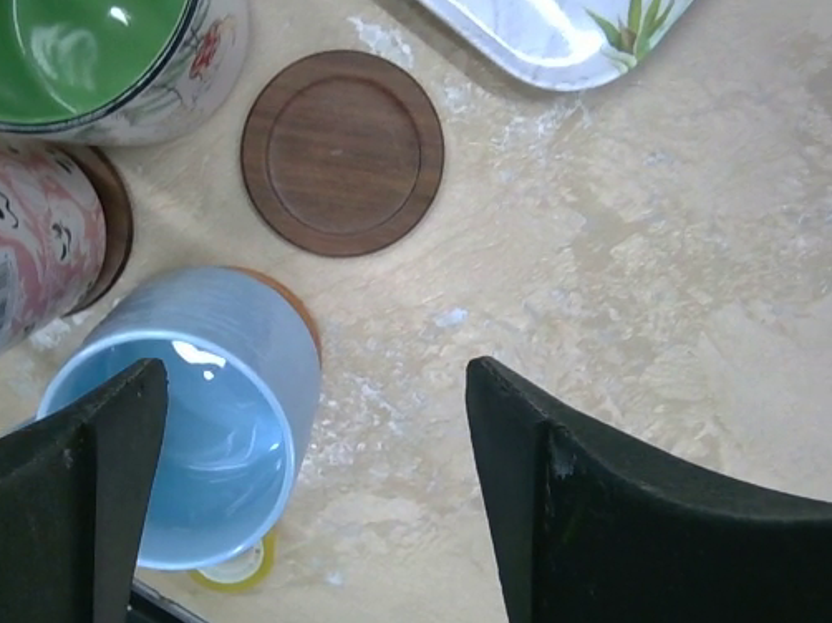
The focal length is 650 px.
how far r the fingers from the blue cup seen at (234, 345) 8.0 centimetres
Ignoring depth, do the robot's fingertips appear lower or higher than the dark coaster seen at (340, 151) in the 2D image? lower
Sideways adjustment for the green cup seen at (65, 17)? 10.5 centimetres to the left
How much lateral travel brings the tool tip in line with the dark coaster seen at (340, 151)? 1.0 centimetres to the right
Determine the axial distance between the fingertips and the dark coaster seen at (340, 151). 15.1 centimetres
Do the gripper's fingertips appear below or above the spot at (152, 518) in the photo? above
